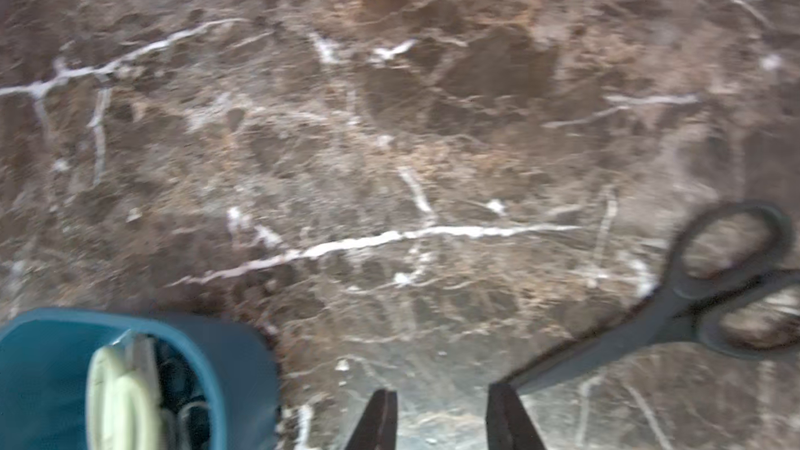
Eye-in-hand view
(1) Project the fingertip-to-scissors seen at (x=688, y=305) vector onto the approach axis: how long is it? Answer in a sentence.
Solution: The along-axis distance from the fingertips to the scissors seen at (x=688, y=305) works out to 0.091 m.
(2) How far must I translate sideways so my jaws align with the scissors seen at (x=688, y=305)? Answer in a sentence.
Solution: With respect to the gripper tips, the lateral displacement of the scissors seen at (x=688, y=305) is 0.131 m to the right.
